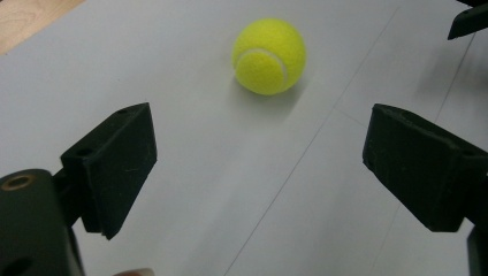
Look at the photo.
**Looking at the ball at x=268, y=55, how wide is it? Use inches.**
About 2.4 inches, judging by the image.

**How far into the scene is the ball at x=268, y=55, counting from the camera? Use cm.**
Approximately 19.7 centimeters.

